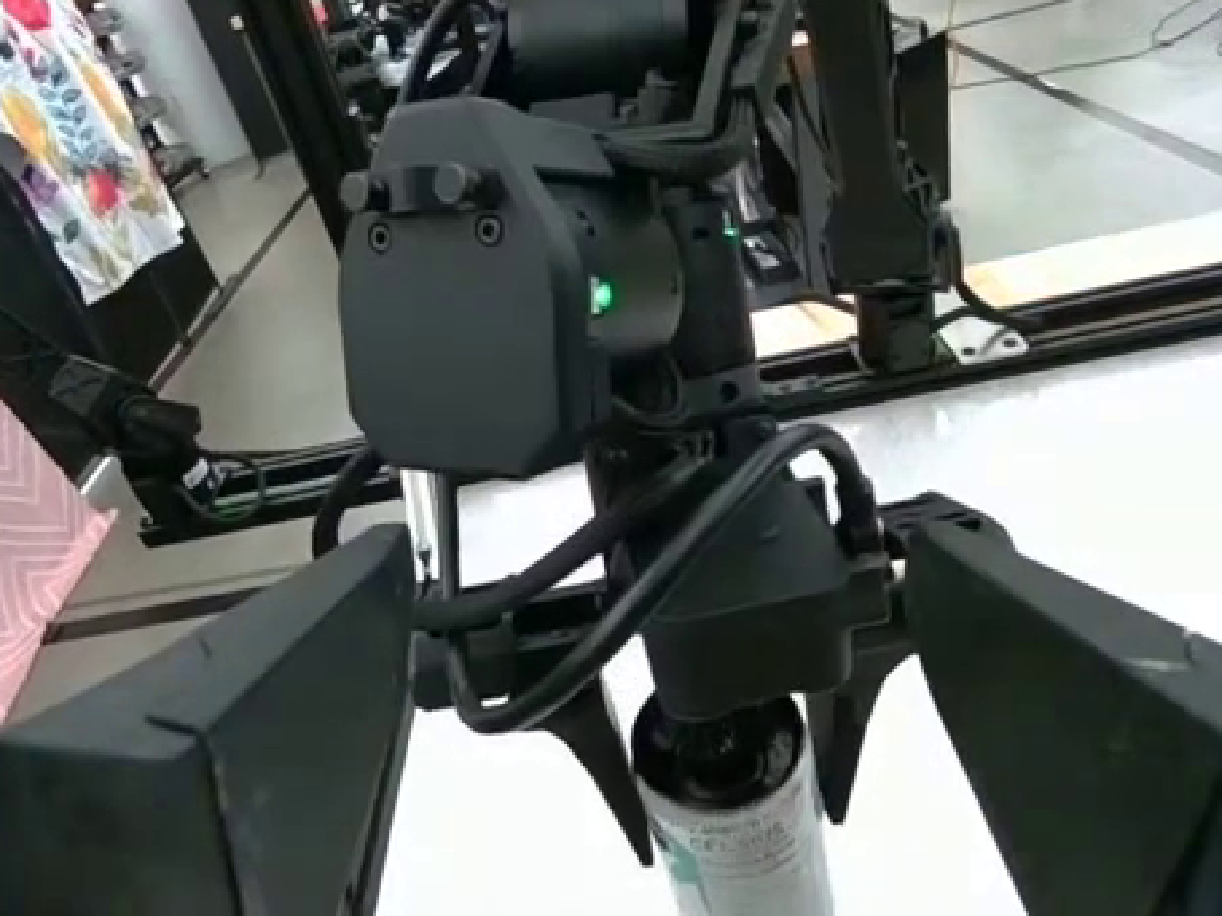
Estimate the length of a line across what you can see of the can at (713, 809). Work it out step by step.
Actual span: about 5.0 cm
Opposite edges: (651, 817), (816, 797)
Span in pixels = sqrt((816 - 651)^2 + (817 - 797)^2) = 166 px
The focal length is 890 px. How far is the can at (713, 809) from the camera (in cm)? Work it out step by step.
Distance = focal length * actual span / span in pixels = 890 * 5.0 / 166 = 26.8 cm
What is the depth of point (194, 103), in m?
4.792
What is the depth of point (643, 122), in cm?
20.6
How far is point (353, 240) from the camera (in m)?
0.175
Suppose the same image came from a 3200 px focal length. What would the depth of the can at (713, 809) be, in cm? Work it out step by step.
Distance = focal length * actual span / span in pixels = 3200 * 5.0 / 166 = 96.4 cm
